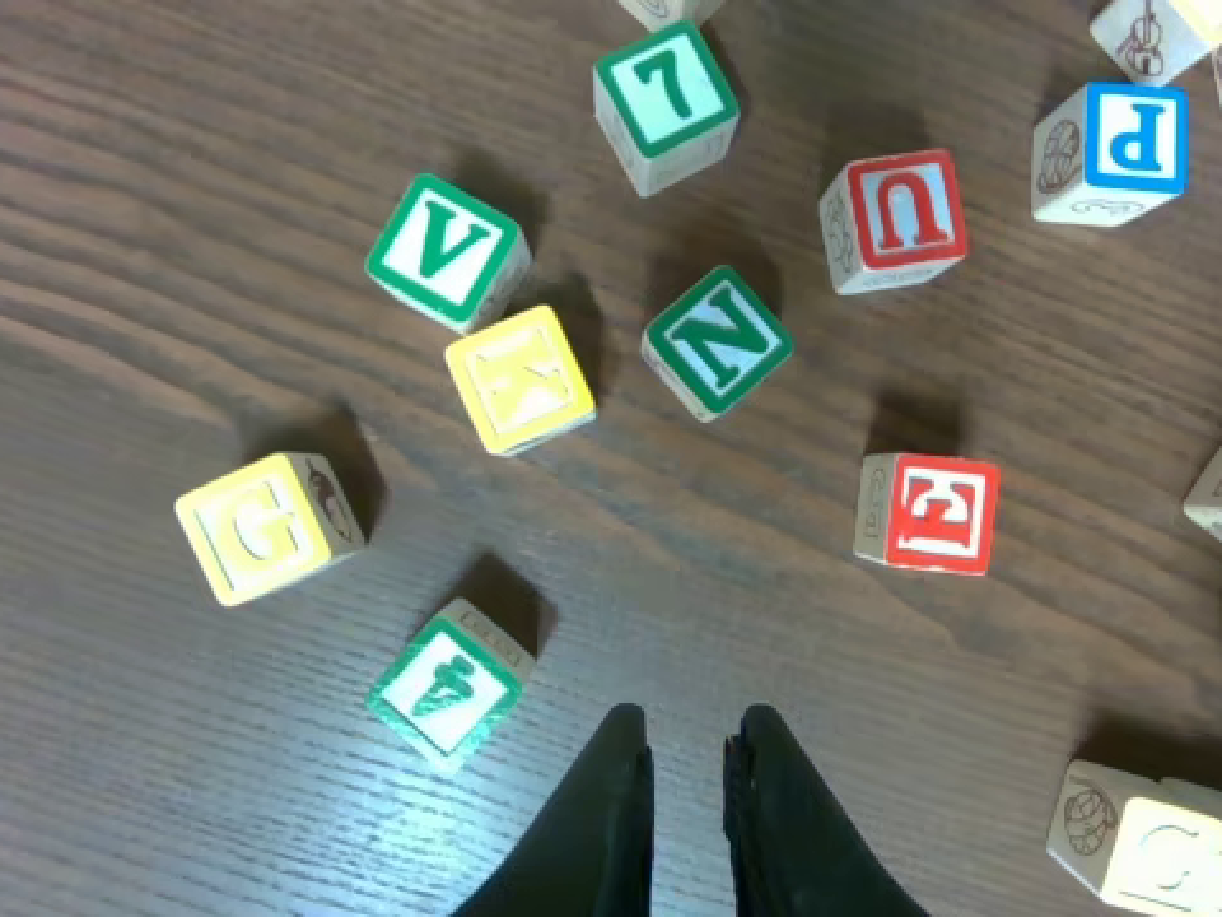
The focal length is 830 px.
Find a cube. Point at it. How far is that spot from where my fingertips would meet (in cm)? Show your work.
Where the fingertips would meet: at (677, 752), depth ~ 9.5 cm
Cube: at (1113, 138), depth ~ 22.6 cm
Forward = object depth - fingertip depth = 22.6 - 9.5 = 13.1 cm
Right of the fingertips ~ 11.9 cm
Down from the fingertips ~ -12.2 cm
Straight-line distance = sqrt(forward**2 + right**2 + down**2) = sqrt(13.1**2 + 11.9**2 + (-12.2)**2) = 21.5 cm
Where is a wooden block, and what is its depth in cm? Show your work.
Location: (518, 378)
Edge pixels: (494, 324), (544, 438)
Apparent size = sqrt((544 - 494)**2 + (438 - 324)**2) = 124 px
True size ~ 3.2 cm
Depth = focal length * true size / apparent size = 830 * 3.2 / 124 = 21.4 cm
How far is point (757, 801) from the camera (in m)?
0.071
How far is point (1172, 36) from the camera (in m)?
0.237
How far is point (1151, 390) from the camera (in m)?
0.257
